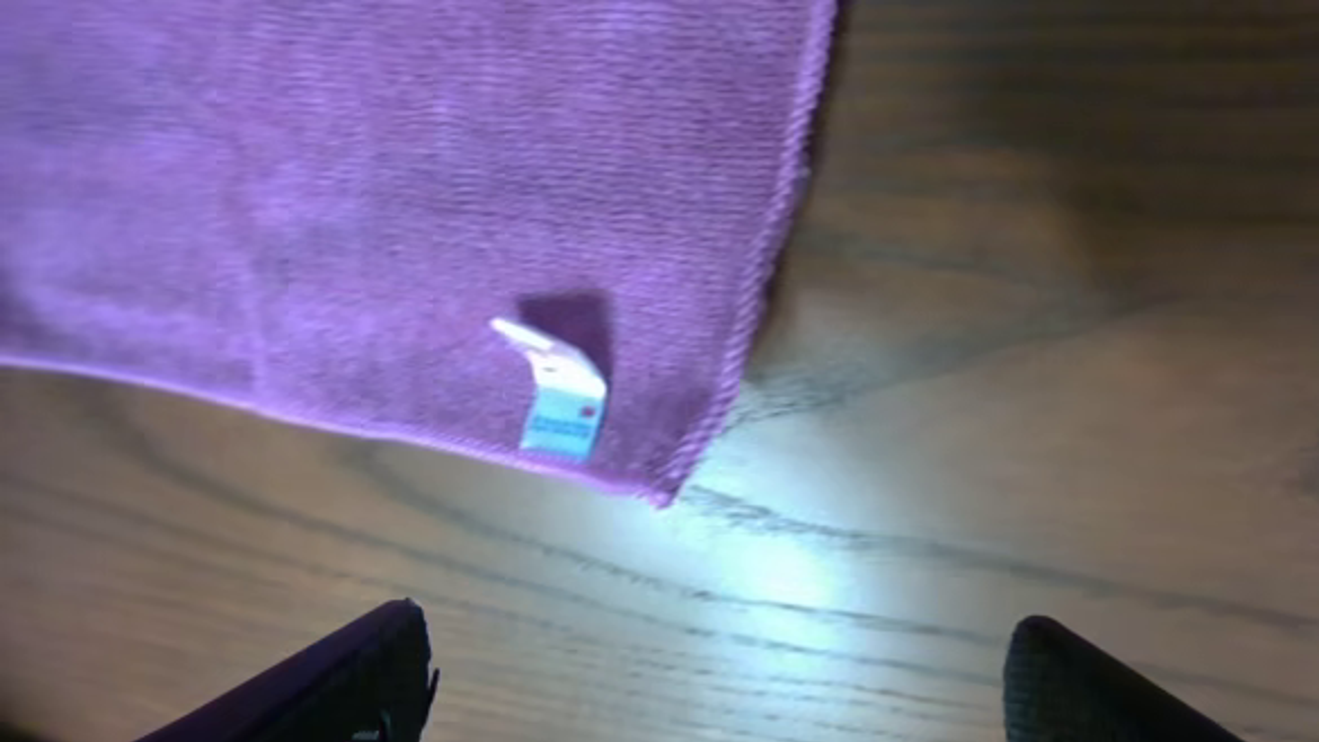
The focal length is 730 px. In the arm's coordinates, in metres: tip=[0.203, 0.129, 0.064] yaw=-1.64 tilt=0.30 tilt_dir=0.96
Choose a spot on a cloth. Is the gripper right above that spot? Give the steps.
Cloth: pixel (323, 179)
Going straight down, the gripper lands at: (803, 465)
Gap right in the image ≈ -0.122 m
Gap up in the image ≈ 0.064 m
Image right, in the arm's axes = (cos(yaw), sin(yaw)) = (cos(-1.64), sin(-1.64)) = (-0.069, -0.998)
Image up, in the arm's axes = (-sin(yaw), cos(yaw)) = (0.998, -0.069)
Move = gap right * image right + gap up * image up = -0.122 * (-0.069, -0.998) + 0.064 * (0.998, -0.069) = (0.072, 0.117) m
Goal = tip + move = (0.203, 0.129) + (0.072, 0.117) = (0.275, 0.246) m
Distance to move = sqrt(0.072^2 + 0.117^2) = 0.137 m
Lined up (within 0.02 m)? 0.137 >= 0.02, so no
